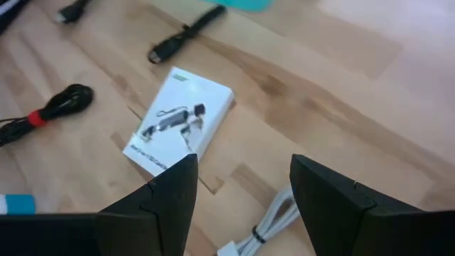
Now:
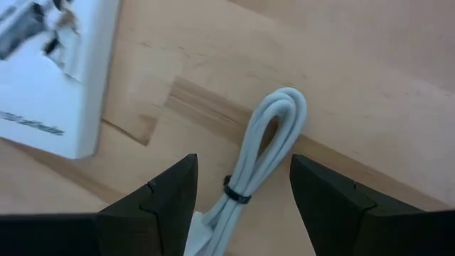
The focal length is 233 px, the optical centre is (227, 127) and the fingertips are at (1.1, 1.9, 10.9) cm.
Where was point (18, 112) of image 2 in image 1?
[156, 157]
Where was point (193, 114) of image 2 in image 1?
[245, 184]
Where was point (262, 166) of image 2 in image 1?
[276, 225]
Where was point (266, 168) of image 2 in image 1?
[278, 226]
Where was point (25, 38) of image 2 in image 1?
[174, 124]
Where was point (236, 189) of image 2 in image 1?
[259, 233]
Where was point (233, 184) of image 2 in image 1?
[258, 229]
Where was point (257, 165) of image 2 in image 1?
[273, 223]
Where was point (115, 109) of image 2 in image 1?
[203, 170]
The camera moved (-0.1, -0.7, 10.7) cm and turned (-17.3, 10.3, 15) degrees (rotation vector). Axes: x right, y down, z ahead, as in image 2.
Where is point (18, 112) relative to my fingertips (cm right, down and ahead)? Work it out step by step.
Match in image 1: (156, 157)
Lens distortion: small
Without the rotation = (156, 157) rotated by (17.3, -10.3, -15) degrees = (110, 111)
Disparity in x = 110 - 18 = 92 px
Pixels from centre = 110 - 227 = -117 px
Depth = (focal length · move right - pixels from centre · move ahead) / disparity = (233 · (-0.1) - (-117) · 10.7) / 92 = (-23.3 - (-1251.9)) / 92 = 1228.6 / 92 = 13.4 cm
Right of the camera ≈ -12.2 cm
Down from the camera ≈ -0.9 cm
Offset = (right, down, depth) - fingertips = (-12.2, -0.9, 13.4) - (1.1, 1.9, 10.9) = (-13.3, -2.8, 2.5) cm
Between the fingers? no
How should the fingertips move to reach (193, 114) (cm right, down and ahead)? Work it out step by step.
Match in image 1: (245, 184)
Lens distortion: small
Without the rotation = (245, 184) rotated by (17.3, -10.3, -15) degrees = (208, 112)
Disparity in x = 208 - 193 = 15 px
Pixels from centre = 208 - 227 = -19 px
Depth = (focal length · move right - pixels from centre · move ahead) / disparity = (233 · (-0.1) - (-19) · 10.7) / 15 = (-23.3 - (-203.3)) / 15 = 180 / 15 = 12.0 cm
Right of the camera = (x - centre x) · depth / focal length = (193 - 227) · 12.0 / 233 = -1.8 cm
Down from the camera = (y - centre y) · depth / focal length = (114 - 127) · 12.0 / 233 = -0.7 cm
Offset = (right, down, depth) - fingertips = (-1.8, -0.7, 12.0) - (1.1, 1.9, 10.9) = (-2.9, -2.6, 1.1) cm
Between the fingers? no
